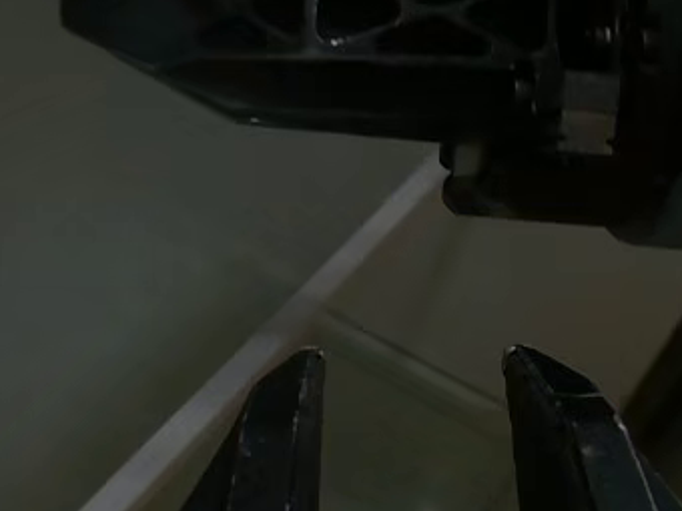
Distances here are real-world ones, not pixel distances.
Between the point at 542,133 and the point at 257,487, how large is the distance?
7.6cm

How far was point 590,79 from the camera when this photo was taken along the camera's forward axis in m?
0.126

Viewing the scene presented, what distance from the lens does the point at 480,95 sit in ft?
0.406

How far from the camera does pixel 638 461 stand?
0.261 ft

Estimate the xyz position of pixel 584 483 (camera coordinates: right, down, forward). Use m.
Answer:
(0.024, 0.022, 0.077)

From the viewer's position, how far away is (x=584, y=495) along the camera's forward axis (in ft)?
0.249

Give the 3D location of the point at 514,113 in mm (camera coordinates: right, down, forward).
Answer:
(27, -22, 126)

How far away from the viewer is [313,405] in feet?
0.312

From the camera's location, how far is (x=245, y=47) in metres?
0.117

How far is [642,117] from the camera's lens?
12.9 centimetres

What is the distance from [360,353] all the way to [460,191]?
0.433 metres

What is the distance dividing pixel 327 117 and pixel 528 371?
2.04 inches

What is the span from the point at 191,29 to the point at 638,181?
7.6 cm

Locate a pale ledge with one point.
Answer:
[121,501]

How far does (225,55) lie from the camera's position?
4.64 inches
